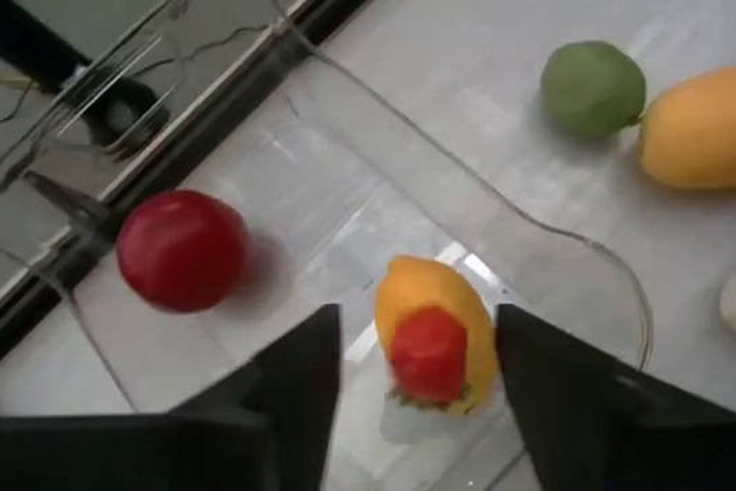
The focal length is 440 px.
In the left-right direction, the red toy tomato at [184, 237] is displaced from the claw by 0.110 metres to the left.
